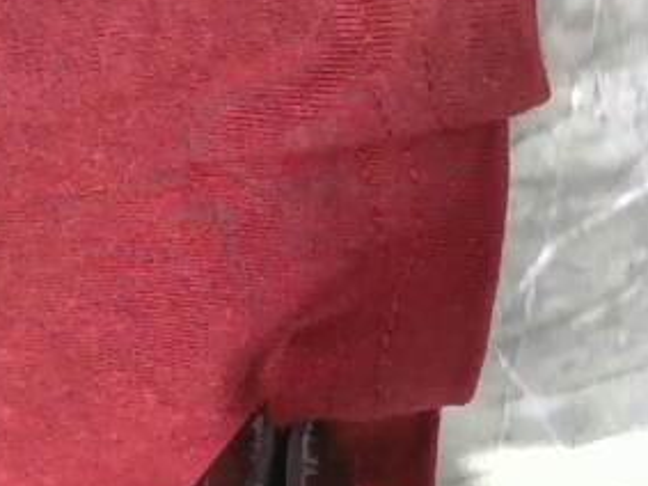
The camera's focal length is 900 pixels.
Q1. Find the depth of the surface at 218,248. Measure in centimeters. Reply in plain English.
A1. It's 13.3 centimeters away.

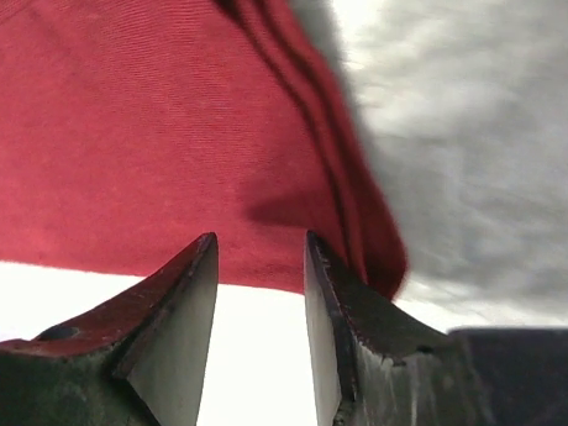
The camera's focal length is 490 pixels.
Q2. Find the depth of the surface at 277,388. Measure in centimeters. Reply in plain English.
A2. It's 23.3 centimeters away.

